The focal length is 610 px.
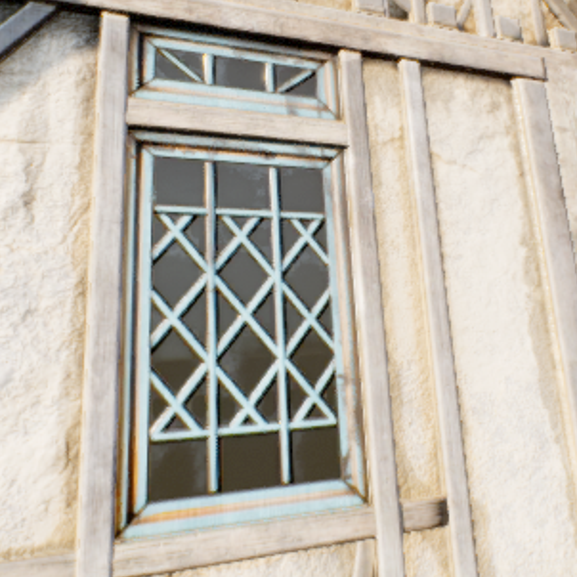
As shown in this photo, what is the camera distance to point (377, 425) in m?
2.38

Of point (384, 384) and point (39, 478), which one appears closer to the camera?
point (39, 478)

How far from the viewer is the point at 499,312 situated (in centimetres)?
271

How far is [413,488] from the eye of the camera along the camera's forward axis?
2458 millimetres

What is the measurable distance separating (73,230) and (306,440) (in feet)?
3.61

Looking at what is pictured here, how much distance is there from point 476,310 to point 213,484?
1.28 metres

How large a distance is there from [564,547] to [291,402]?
131 cm

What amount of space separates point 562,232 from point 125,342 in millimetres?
2023

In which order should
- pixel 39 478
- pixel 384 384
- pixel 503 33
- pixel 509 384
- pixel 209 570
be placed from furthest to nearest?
pixel 503 33, pixel 509 384, pixel 384 384, pixel 209 570, pixel 39 478

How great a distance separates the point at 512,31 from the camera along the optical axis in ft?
10.0

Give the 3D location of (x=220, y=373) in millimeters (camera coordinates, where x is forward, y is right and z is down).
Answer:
(2212, -237, 276)

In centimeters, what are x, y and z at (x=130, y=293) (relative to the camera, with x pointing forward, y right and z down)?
(211, -54, 0)

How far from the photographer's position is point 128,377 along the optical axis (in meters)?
2.09

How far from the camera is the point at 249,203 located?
7.59 feet

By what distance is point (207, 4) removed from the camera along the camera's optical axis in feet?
7.46

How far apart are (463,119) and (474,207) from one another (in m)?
0.42

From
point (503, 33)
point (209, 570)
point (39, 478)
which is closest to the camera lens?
point (39, 478)

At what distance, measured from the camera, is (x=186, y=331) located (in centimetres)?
218

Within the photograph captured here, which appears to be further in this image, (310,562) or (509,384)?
(509,384)

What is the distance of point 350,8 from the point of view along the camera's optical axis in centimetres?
273

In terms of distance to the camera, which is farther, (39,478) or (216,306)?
(216,306)

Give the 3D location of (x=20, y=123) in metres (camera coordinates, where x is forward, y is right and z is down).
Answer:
(2.02, -0.92, -0.57)

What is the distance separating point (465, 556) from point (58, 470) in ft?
4.87
